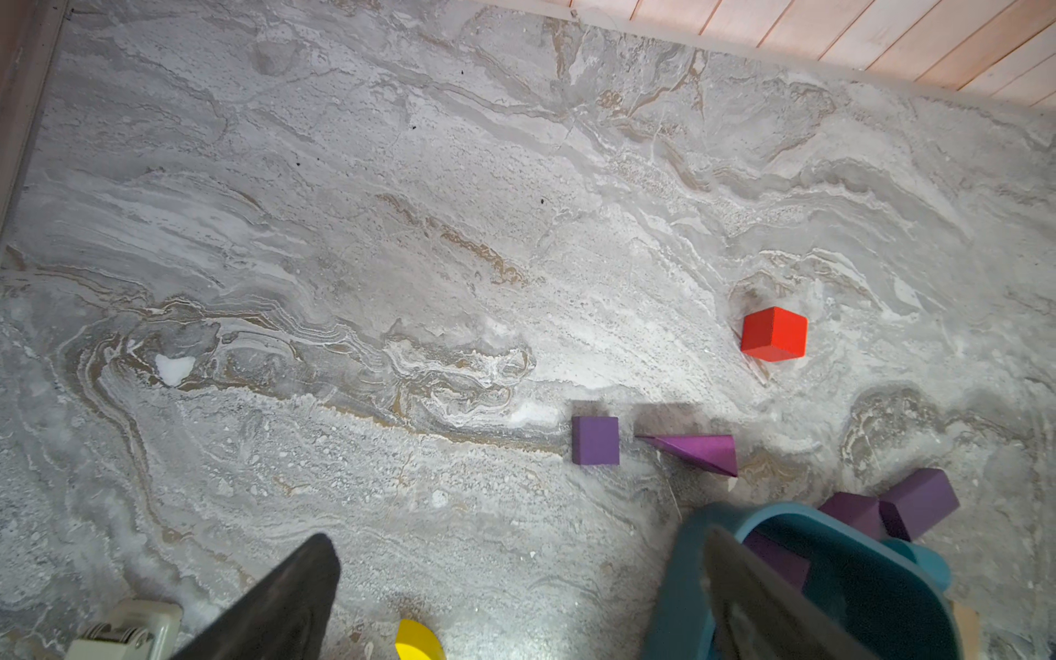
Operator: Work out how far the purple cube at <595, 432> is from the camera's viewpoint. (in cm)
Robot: 24.7 cm
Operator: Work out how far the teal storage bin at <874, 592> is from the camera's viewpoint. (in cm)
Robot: 24.3 cm
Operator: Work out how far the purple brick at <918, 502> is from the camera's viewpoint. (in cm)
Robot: 28.3 cm
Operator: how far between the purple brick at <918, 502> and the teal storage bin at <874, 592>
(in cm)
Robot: 9.1 cm
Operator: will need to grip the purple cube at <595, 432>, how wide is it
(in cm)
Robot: 3.1 cm
